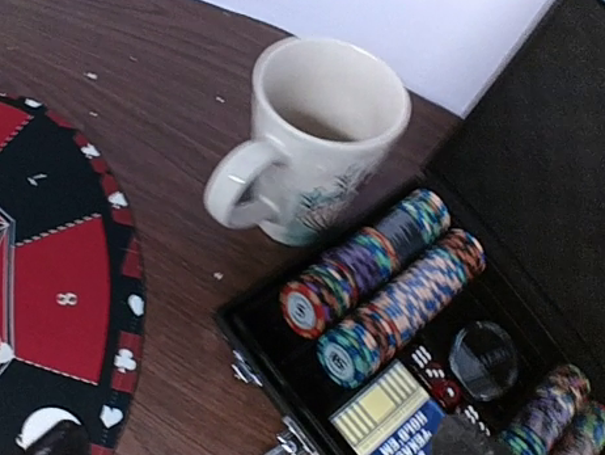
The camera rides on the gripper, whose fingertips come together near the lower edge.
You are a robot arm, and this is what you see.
(1) Where is the black case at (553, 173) left-right relative to the gripper fingers, and how far (metres)?
Solution: right by 0.218
(2) Determine whether the gripper is lined up with the cream mug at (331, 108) to a tolerance of 0.05 meters. Yes or no?
Solution: no
(3) How far away along the pointing direction is the cream mug from the gripper fingertips (metres)?
Solution: 0.240
(4) Determine the axial distance between the fingertips and the black case. I need it in metres.
Solution: 0.202
